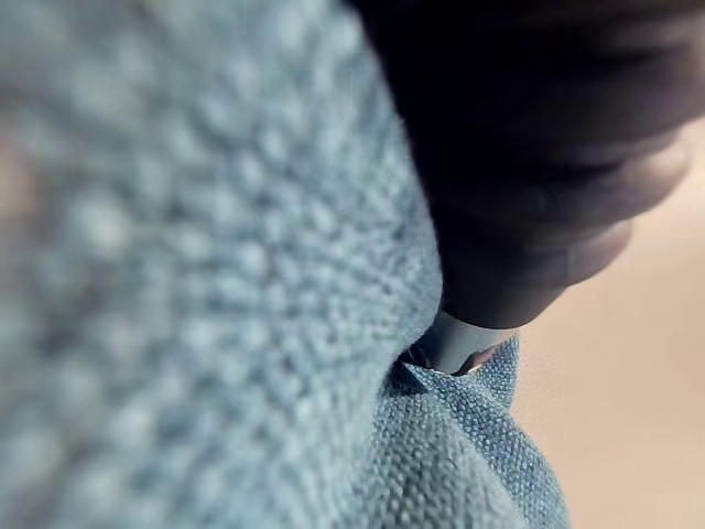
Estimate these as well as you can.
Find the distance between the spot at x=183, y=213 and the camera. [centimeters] 2.8 cm
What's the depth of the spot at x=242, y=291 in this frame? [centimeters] 3.2 cm
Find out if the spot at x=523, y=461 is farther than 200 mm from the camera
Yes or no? no
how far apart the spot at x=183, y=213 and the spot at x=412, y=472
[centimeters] 6.1 cm
